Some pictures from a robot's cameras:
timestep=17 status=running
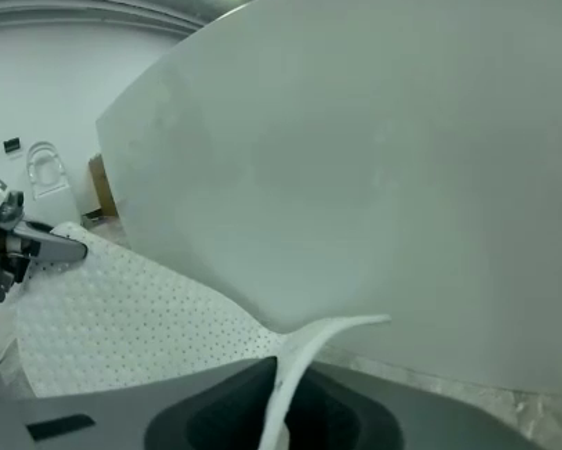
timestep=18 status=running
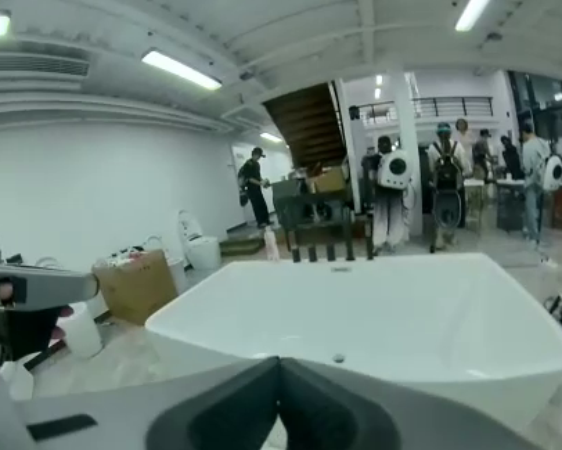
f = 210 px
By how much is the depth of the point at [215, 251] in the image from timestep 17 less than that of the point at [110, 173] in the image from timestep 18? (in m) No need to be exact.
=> 1.85 metres.
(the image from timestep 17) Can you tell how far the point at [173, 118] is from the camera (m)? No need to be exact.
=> 0.45 metres.
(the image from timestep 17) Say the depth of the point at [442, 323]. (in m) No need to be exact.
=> 0.27 metres.
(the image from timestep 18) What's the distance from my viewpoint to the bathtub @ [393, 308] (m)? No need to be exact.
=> 0.82 metres.
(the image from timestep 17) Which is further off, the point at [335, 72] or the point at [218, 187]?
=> The point at [218, 187].
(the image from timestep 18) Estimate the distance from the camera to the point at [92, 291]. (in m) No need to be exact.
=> 1.86 metres.
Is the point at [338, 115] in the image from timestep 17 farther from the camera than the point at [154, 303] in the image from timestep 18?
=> No.
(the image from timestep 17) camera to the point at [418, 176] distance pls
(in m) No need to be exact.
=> 0.26 metres.
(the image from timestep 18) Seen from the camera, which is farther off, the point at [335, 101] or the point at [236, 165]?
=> The point at [236, 165].
